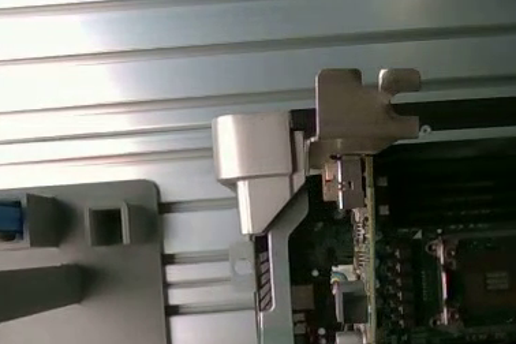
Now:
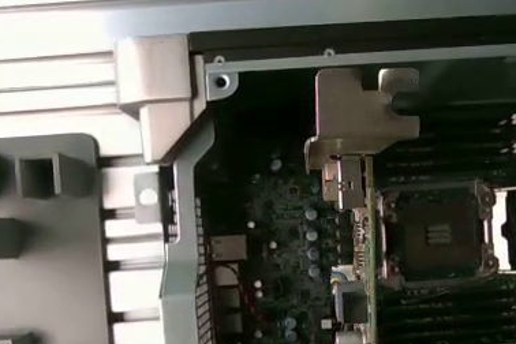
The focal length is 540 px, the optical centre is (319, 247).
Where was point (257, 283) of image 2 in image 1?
[320, 330]
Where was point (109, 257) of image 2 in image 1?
[170, 301]
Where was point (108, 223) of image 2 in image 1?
[169, 267]
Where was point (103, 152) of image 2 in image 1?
[164, 197]
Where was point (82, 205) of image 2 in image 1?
[144, 250]
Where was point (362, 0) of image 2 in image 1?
[420, 49]
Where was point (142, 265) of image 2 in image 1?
[202, 309]
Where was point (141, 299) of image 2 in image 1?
[202, 343]
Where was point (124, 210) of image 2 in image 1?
[184, 255]
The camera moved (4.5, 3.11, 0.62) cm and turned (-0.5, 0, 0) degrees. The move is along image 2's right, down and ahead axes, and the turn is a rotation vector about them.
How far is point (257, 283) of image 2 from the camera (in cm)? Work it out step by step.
Match in image 1: (320, 330)
Lens distortion: small
With the camera's turn undone = (320, 330) rotated by (0.5, 0, 0) degrees = (320, 325)
Parallax in x = 320 - 257 = 63 px
Pixels from centre = 320 - 319 = 1 px
Depth = (focal length * move right - pixels from centre * move ahead) / parallax = (540 * 4.5 - 1 * 0.62) / 63 = (2430 - 0.62) / 63 = 2429.38 / 63 = 38.6 cm
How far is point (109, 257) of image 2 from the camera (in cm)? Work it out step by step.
Match in image 1: (170, 301)
Lens distortion: small
With the camera's turn undone = (170, 301) rotated by (0.5, 0, 0) degrees = (170, 296)
Parallax in x = 170 - 109 = 61 px
Pixels from centre = 170 - 319 = -149 px
Depth = (focal length * move right - pixels from centre * move ahead) / parallax = (540 * 4.5 - (-149) * 0.62) / 61 = (2430 - (-92.38)) / 61 = 2522.38 / 61 = 41.4 cm
